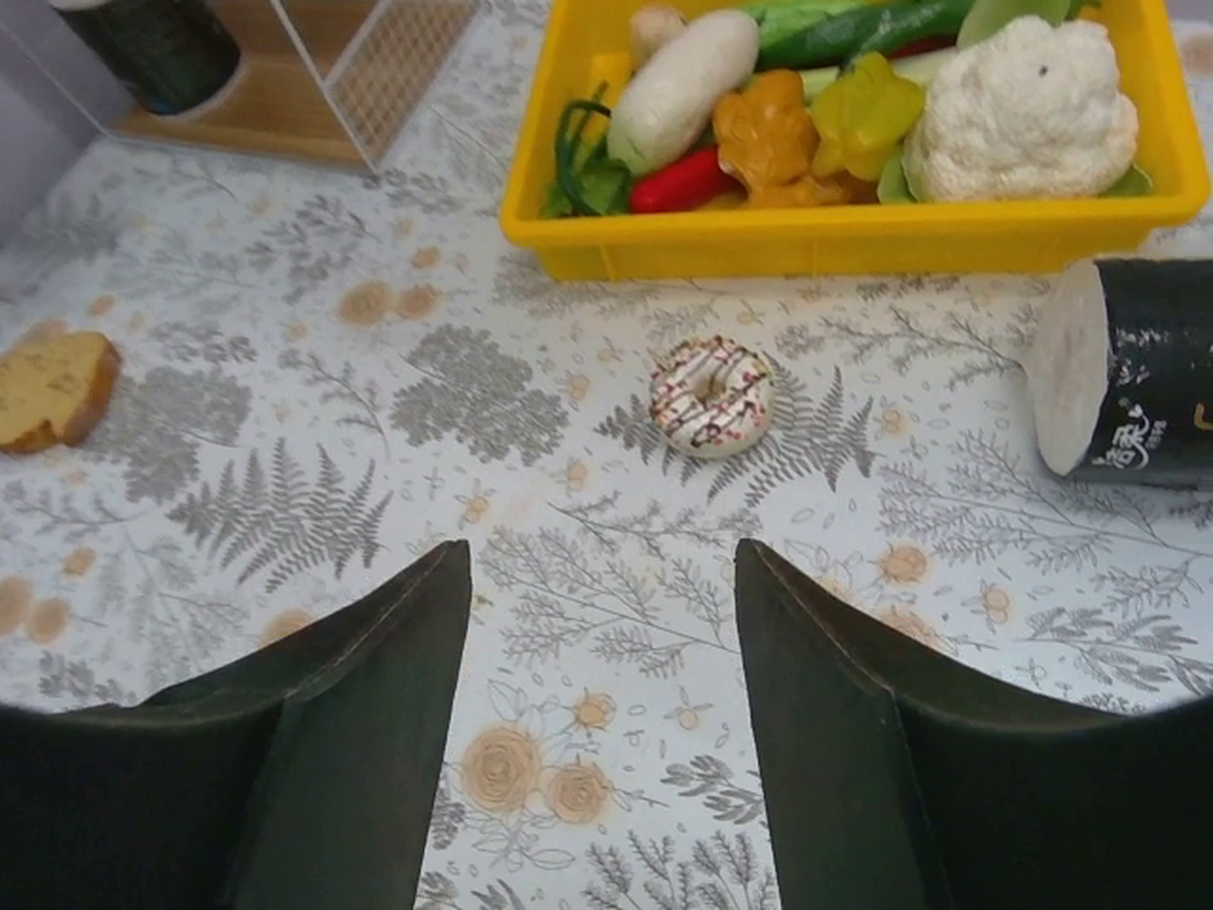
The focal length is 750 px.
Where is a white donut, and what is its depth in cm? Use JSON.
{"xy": [713, 387], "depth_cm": 40.2}
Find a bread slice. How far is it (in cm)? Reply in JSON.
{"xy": [57, 380], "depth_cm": 51.8}
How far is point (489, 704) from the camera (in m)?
0.385
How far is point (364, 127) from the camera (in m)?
0.572
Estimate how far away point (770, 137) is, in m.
0.452
